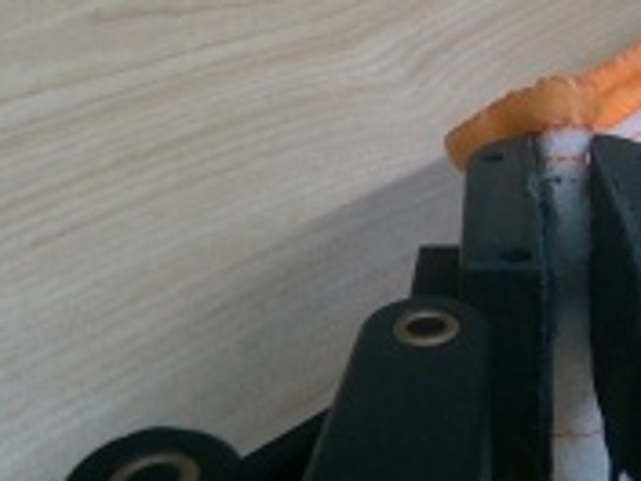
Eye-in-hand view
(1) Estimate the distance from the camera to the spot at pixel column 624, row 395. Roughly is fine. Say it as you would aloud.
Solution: eight centimetres
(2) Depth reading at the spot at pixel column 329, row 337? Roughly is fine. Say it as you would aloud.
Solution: fifteen centimetres
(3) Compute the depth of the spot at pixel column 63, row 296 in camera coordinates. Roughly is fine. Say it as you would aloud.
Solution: sixteen centimetres
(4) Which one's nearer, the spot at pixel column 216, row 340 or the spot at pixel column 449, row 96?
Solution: the spot at pixel column 216, row 340
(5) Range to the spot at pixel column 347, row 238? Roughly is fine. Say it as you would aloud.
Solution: sixteen centimetres
